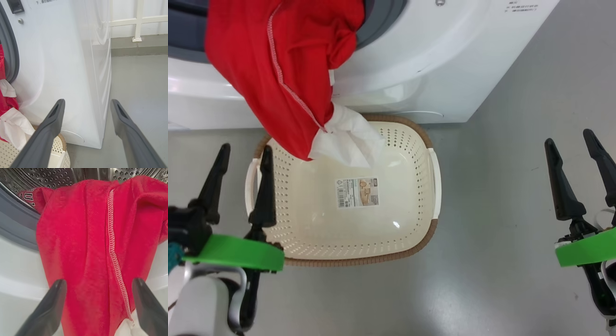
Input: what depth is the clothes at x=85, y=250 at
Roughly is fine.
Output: Around 0.19 meters
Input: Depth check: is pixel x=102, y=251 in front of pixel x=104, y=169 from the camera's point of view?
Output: Yes
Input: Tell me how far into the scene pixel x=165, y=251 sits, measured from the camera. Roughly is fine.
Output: Around 0.23 meters
